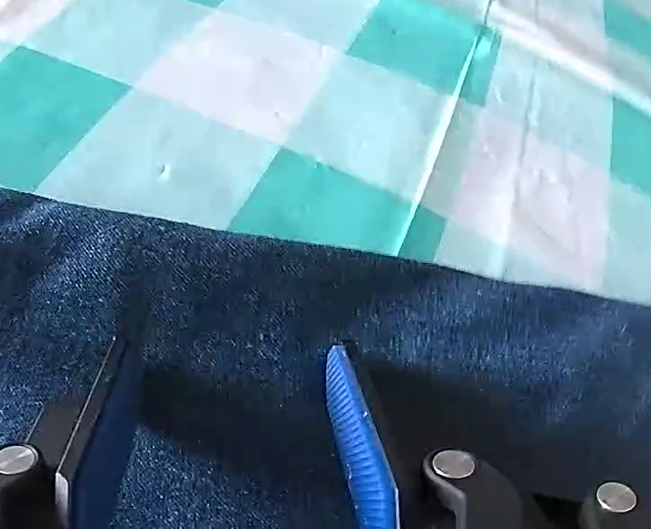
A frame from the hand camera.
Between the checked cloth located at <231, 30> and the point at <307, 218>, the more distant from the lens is the checked cloth located at <231, 30>.
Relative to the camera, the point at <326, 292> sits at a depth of 13.5 cm.
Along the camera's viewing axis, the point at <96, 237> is 12.9 cm out.
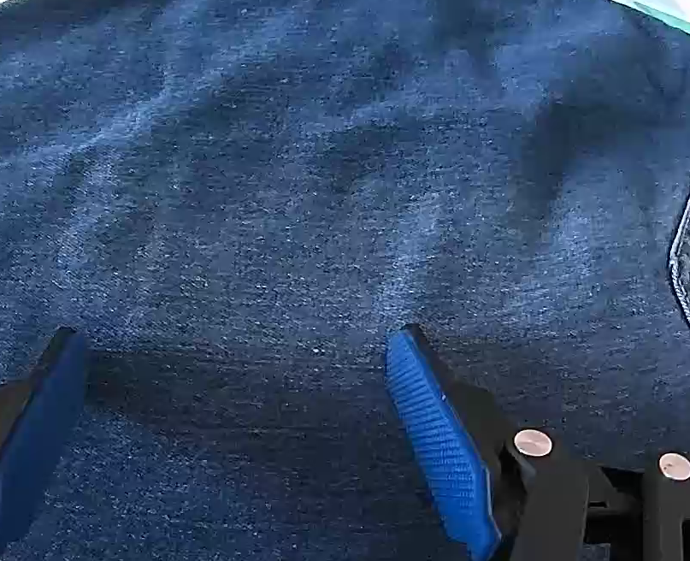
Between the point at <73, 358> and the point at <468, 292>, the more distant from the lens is the point at <468, 292>.
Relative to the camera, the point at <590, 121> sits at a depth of 17.0 cm.
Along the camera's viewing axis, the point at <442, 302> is 13.6 cm out.
